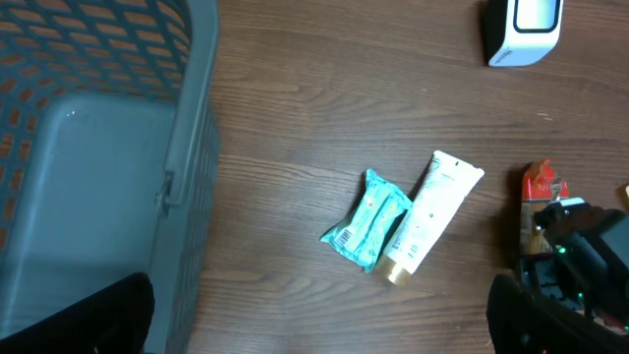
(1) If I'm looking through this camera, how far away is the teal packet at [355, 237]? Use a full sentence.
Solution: The distance from the camera to the teal packet at [355, 237] is 44.3 cm.
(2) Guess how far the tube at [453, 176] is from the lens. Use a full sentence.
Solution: The distance from the camera to the tube at [453, 176] comes out to 46.2 cm.
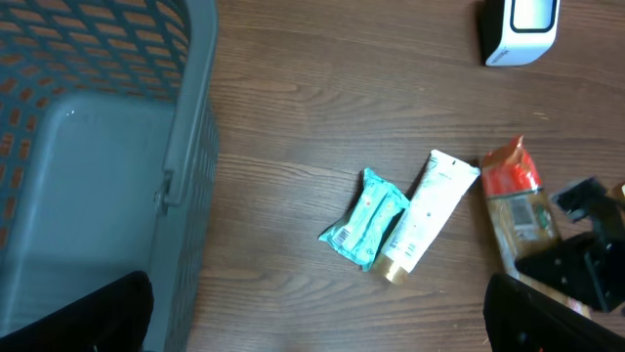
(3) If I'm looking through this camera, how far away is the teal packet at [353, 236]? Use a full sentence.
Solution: The distance from the camera to the teal packet at [353, 236] is 44.3 cm.
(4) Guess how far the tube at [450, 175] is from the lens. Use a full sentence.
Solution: The distance from the camera to the tube at [450, 175] comes out to 46.3 cm.
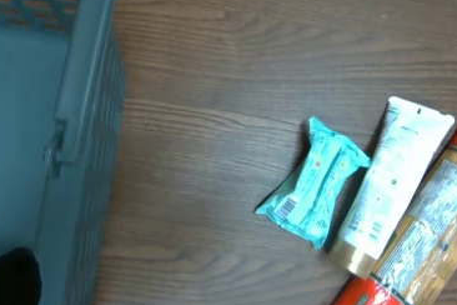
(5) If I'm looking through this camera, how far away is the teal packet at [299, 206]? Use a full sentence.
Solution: The distance from the camera to the teal packet at [299, 206] is 43.8 cm.
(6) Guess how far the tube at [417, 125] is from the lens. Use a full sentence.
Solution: The distance from the camera to the tube at [417, 125] comes out to 46.6 cm.
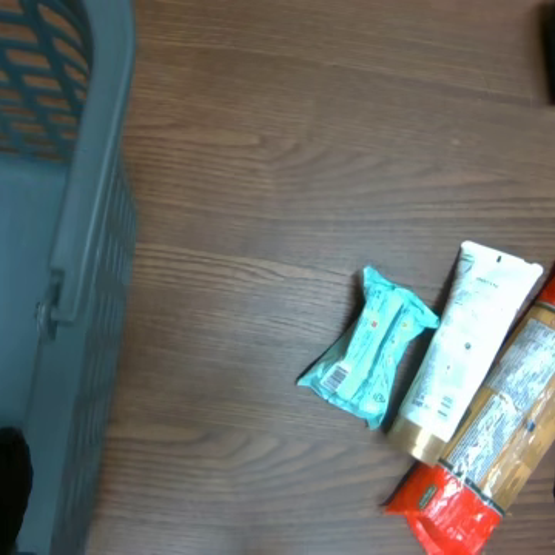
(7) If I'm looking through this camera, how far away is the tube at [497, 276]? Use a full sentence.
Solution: The distance from the camera to the tube at [497, 276] is 46.6 cm.
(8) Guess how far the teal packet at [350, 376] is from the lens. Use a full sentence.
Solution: The distance from the camera to the teal packet at [350, 376] comes out to 43.9 cm.
